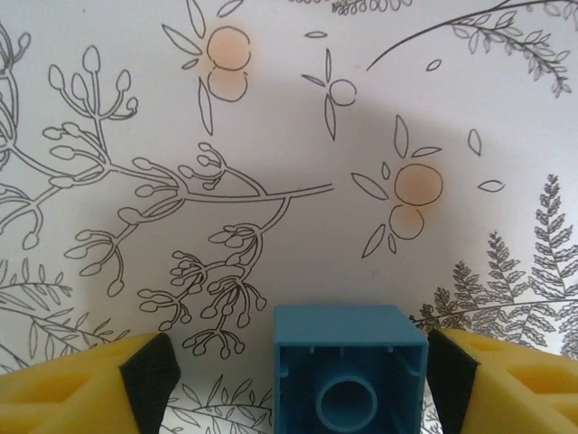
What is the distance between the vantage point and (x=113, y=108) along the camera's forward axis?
85 mm

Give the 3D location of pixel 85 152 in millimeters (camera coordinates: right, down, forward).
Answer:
(-51, -16, 86)

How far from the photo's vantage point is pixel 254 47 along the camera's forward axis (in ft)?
0.277

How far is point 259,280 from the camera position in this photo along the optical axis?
0.302 ft

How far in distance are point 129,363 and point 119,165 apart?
46 mm

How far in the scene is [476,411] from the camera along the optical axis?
69 mm

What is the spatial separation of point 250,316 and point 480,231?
0.214ft

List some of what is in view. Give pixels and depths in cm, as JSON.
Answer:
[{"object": "small blue lego", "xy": [349, 361], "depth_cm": 7.8}]

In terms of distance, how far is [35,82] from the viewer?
83mm

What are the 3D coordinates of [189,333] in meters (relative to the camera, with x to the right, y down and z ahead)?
(-0.027, 0.031, 0.093)

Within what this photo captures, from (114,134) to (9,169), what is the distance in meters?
0.027

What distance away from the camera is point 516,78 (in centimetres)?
8.8

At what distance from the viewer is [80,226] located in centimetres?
8.8

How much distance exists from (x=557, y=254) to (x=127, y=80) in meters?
0.121

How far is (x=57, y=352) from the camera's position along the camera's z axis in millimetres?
92
